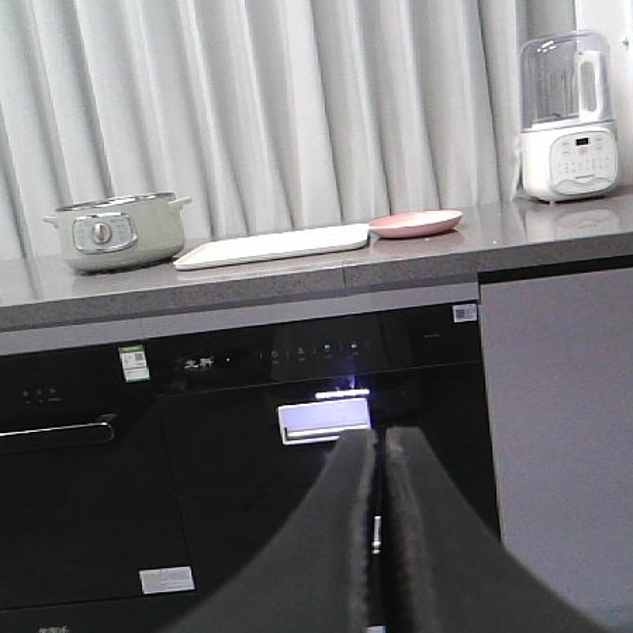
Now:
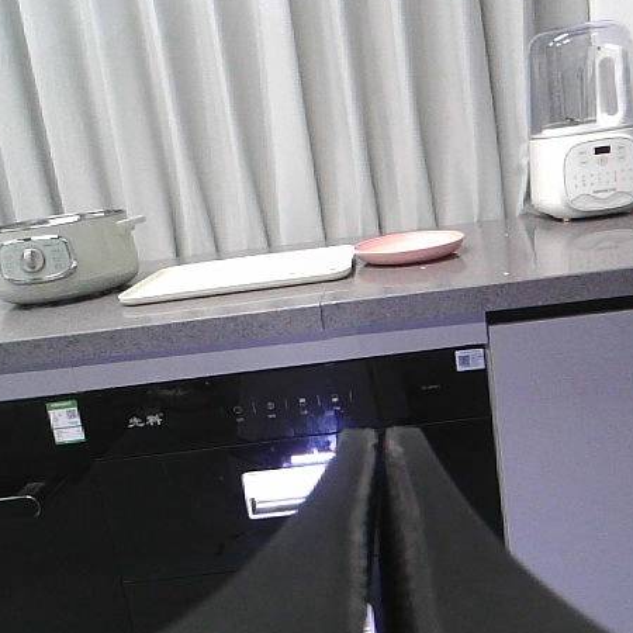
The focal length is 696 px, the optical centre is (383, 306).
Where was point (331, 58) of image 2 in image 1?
[348, 61]
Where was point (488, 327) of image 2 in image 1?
[480, 285]
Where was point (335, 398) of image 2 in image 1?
[354, 345]
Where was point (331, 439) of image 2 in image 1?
[350, 379]
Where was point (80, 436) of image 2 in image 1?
[146, 375]
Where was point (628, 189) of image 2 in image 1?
[605, 175]
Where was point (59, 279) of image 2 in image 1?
[122, 249]
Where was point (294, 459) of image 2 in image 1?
[319, 395]
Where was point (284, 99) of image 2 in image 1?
[307, 97]
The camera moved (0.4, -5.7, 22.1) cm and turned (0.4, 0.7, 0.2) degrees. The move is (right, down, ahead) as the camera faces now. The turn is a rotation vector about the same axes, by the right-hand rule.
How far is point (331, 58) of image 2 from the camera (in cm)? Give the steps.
In image 1: (348, 61)
Lens distortion: small
Corrected for the turn = (348, 61) rotated by (-0.4, -0.7, -0.2) degrees = (339, 66)
Shift in x = 339 - 331 = 8 px, too small to triangulate
Depth: about 150.2 cm
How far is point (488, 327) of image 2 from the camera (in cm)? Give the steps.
In image 1: (480, 285)
Lens distortion: small
Corrected for the turn = (480, 285) rotated by (-0.4, -0.7, -0.2) degrees = (471, 290)
Shift in y = 290 - 327 = -37 px
Pixels from centre = 290 - 306 = -16 px
Depth = (focal length * move down - pixels from centre * move ahead) / shift = (696 * (-5.7) - (-16) * 22.1) / (-37) = (-3967.2 - (-353.6)) / (-37) = -3613.6 / (-37) = 97.7 cm
